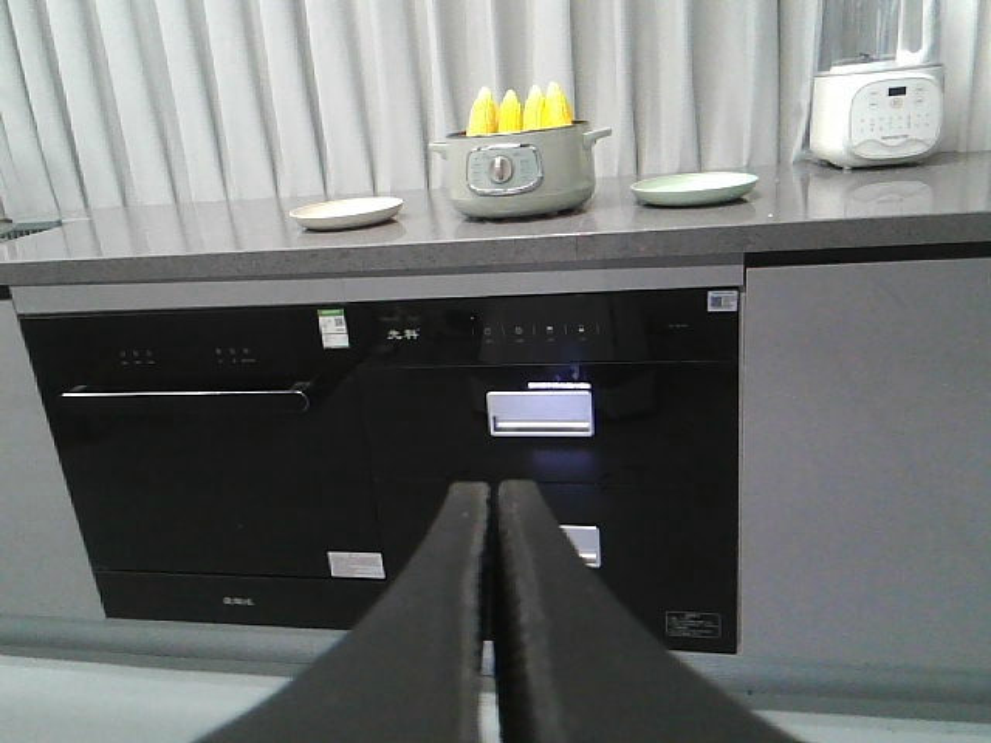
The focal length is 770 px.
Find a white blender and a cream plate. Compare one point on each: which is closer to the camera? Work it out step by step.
White blender: pixel (878, 78), depth ~ 130.8 cm
Cream plate: pixel (720, 192), depth ~ 115.1 cm
Compare the depths: 115.1 < 130.8
Closer: cream plate
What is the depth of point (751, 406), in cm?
111.8
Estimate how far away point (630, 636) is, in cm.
7.8
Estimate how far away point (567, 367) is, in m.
1.162
